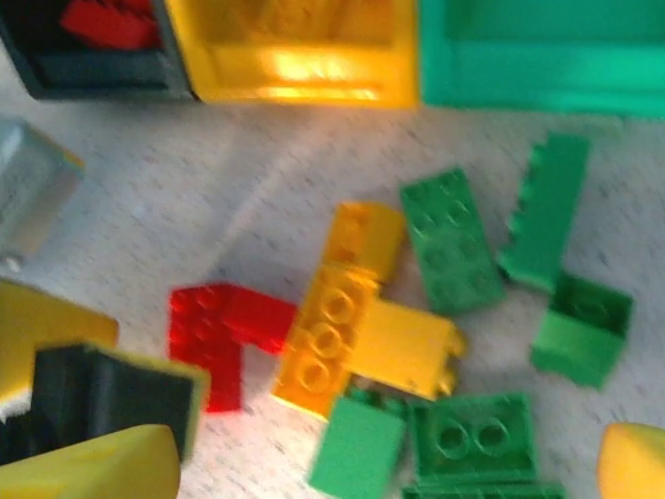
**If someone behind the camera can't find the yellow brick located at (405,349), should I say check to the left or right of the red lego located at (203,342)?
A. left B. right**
B. right

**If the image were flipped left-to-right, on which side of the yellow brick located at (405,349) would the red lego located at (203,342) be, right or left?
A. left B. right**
B. right

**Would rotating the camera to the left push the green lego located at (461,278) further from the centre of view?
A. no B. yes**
B. yes

